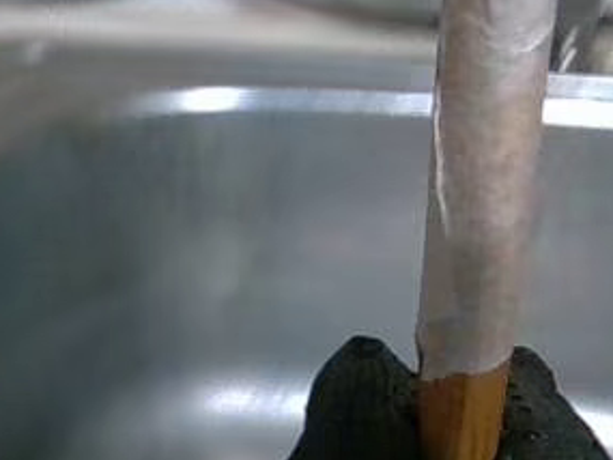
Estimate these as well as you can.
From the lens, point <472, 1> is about 0.066 m away.
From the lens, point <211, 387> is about 0.437 m away.
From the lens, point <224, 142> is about 0.387 m away.
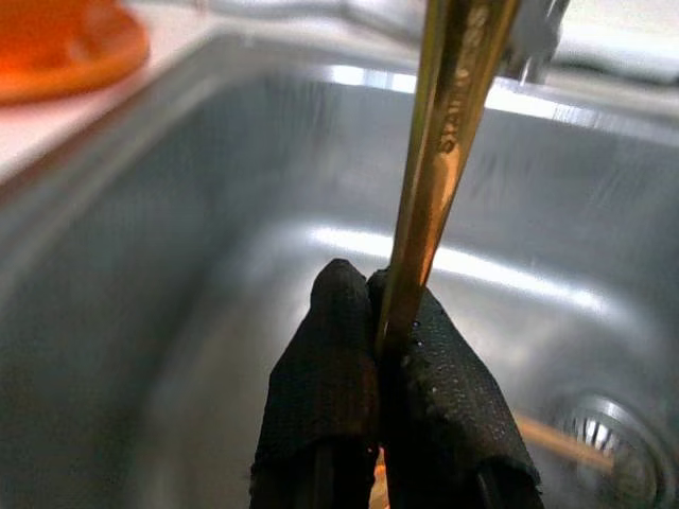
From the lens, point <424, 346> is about 0.066 m away.
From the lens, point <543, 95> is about 0.348 m away.
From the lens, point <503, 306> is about 0.421 m away.
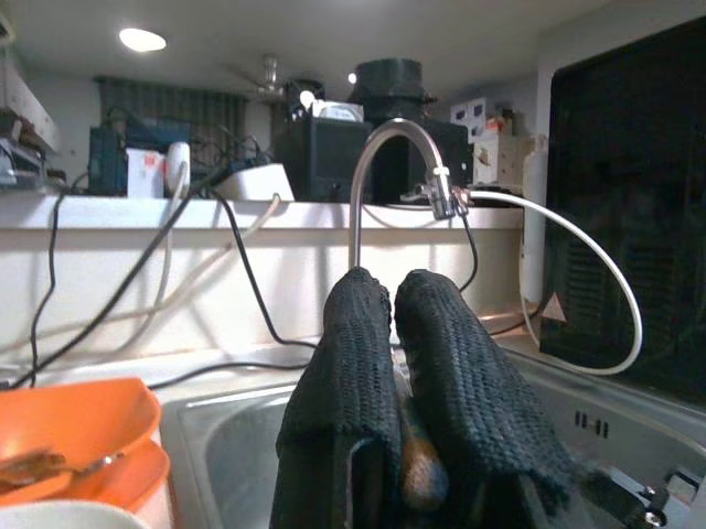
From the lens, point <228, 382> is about 0.589 m away.
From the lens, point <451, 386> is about 0.063 m away.
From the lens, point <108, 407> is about 0.412 m away.
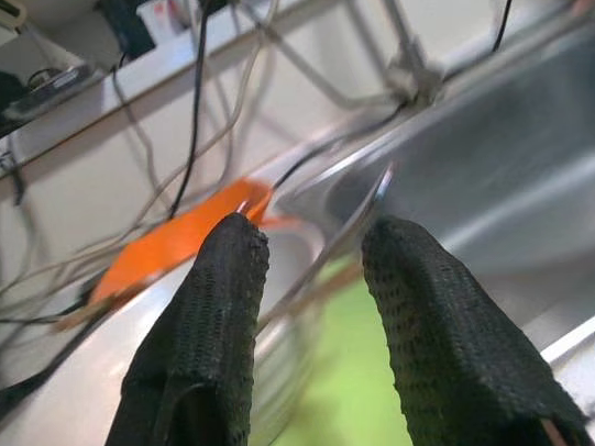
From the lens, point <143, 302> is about 0.294 m away.
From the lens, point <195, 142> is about 0.546 m away.
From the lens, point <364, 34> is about 0.635 m away.
